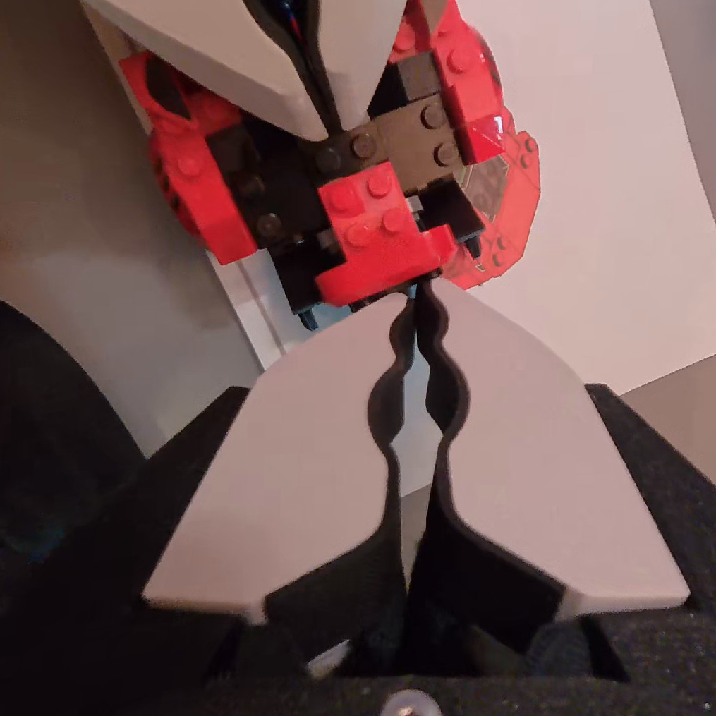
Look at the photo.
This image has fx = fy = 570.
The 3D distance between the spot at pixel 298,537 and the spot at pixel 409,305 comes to 5.8 cm.
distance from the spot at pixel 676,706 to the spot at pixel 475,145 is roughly 10.0 cm
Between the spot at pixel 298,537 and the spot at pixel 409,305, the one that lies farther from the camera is the spot at pixel 409,305.
